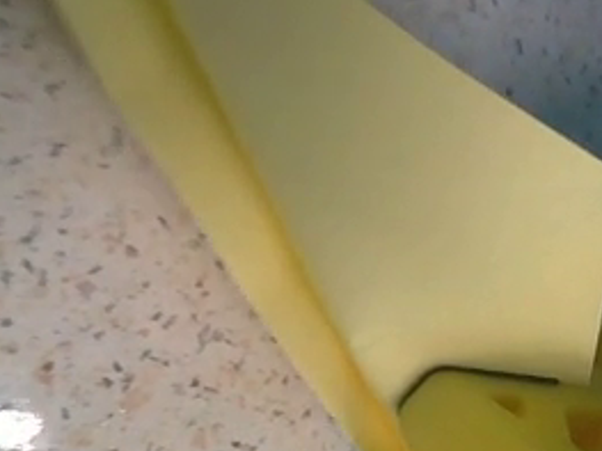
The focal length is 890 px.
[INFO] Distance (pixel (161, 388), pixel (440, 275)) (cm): 5.6
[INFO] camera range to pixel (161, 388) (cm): 16.5
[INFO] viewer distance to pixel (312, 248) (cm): 14.6
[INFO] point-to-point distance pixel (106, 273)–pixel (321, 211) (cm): 3.8
